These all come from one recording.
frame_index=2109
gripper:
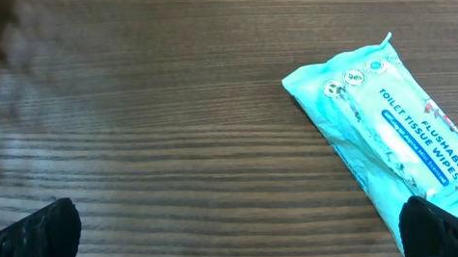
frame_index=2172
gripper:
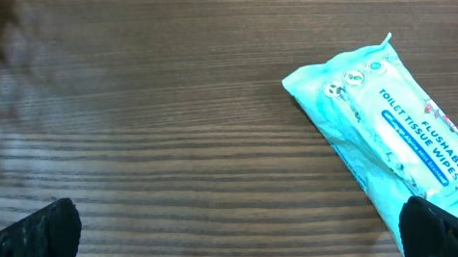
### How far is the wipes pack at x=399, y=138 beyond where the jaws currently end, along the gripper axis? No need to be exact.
About 80 millimeters.

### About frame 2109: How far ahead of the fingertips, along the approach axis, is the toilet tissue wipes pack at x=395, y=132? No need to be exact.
About 83 millimeters.

